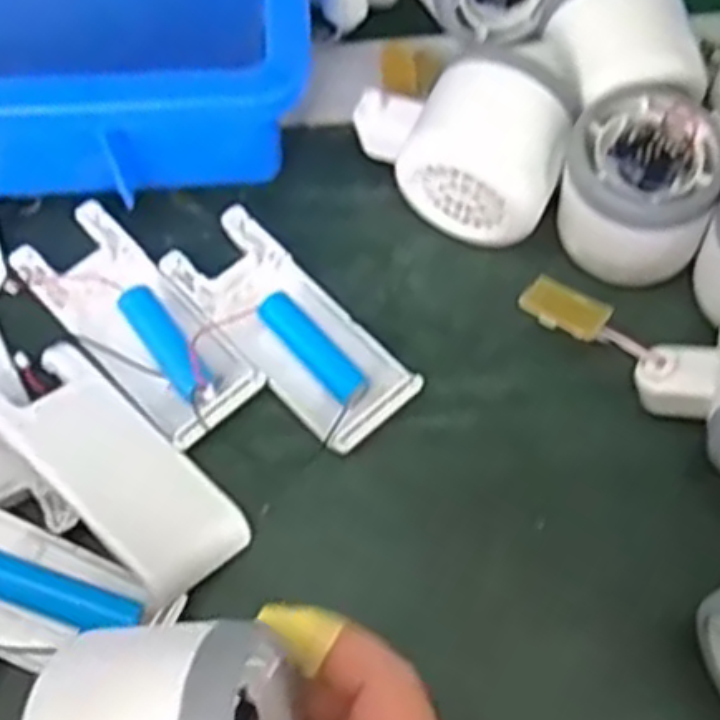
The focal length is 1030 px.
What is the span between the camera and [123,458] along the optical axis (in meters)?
0.363

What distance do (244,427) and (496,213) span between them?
12.2cm

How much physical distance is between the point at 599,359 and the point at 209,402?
0.144 metres

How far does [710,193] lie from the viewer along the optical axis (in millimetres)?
354

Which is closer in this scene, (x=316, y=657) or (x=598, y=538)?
(x=316, y=657)

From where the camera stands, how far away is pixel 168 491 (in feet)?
1.174

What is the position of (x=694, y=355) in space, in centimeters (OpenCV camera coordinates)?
(11.7, -0.1, 35.0)

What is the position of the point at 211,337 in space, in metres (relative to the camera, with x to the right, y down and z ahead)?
(-0.053, -0.008, 0.386)

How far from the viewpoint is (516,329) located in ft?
1.283

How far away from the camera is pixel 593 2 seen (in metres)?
0.385

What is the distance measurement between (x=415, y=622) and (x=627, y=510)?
8.4cm

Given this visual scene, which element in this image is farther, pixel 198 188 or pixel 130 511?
pixel 198 188

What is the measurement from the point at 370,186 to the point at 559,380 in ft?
0.368

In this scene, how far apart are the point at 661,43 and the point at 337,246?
14.8cm

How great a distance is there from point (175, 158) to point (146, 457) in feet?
0.408

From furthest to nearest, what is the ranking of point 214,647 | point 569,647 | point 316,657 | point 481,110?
point 481,110 > point 569,647 > point 316,657 > point 214,647

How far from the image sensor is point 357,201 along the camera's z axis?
41.9cm

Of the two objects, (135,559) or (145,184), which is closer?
(135,559)

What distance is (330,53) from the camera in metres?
0.445

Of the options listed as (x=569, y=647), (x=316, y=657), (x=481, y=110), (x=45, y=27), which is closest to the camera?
(x=316, y=657)

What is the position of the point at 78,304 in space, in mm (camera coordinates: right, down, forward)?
(-104, -21, 401)

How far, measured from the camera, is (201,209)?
426 mm

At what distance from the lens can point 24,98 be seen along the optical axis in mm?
357
